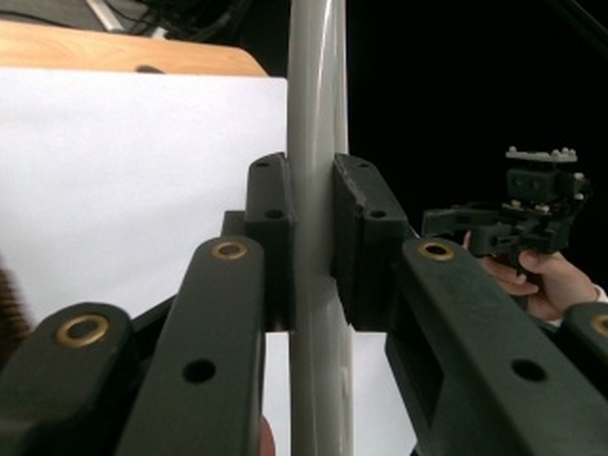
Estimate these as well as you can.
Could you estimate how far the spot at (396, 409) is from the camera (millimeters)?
roughly 404 millimeters
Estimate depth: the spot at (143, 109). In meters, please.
roughly 0.447 meters
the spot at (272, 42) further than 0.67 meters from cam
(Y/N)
Y
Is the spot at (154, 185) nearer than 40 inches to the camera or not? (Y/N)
Y
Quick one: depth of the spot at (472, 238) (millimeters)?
roughly 347 millimeters
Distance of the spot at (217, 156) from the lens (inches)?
roughly 18.7 inches
